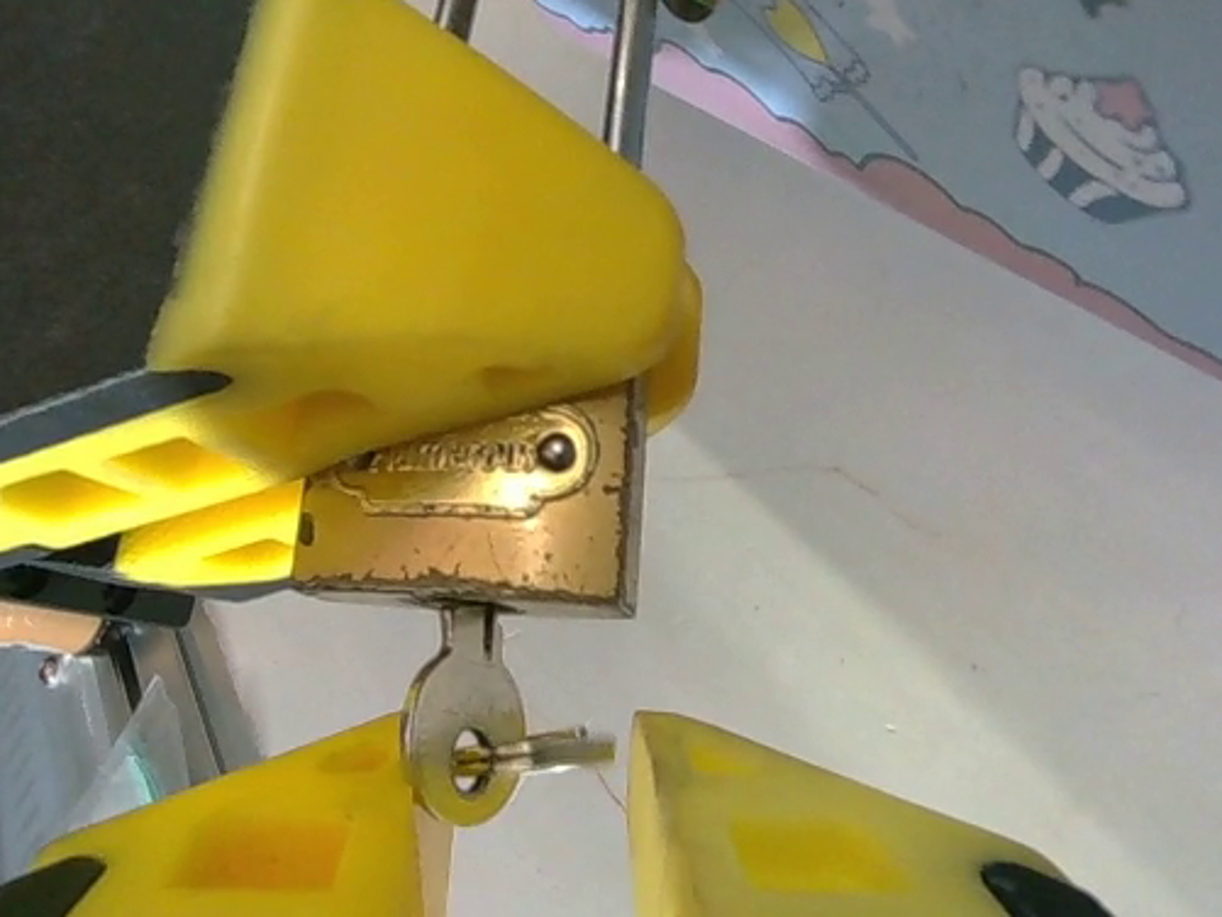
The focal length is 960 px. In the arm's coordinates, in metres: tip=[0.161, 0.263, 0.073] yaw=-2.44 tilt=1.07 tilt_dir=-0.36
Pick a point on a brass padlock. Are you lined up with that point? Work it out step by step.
Brass padlock: at (513, 513)
Spot straight below the gripper: (545, 757)
Error right in the image ≈ 0.014 m (as if seen from straight overhead; perspective puts the point's pixel left of the landing spot)
Error up in the image ≈ 0.017 m
Image right, in the arm's axes = (cos(yaw), sin(yaw)) = (cos(-2.44), sin(-2.44)) = (-0.764, -0.645)
Image up, in the arm's axes = (-sin(yaw), cos(yaw)) = (0.645, -0.764)
Move = error right × image right + error up × image up = 0.014 × (-0.764, -0.645) + 0.017 × (0.645, -0.764) = (0.000, -0.022) m
New position = tip + move = (0.161, 0.263) + (0.000, -0.022) = (0.161, 0.241) m
Distance to move = √(0.000² + (-0.022)²) = 0.022 m
Lined up (within 0.02 m)? 0.022 ≥ 0.02, so no
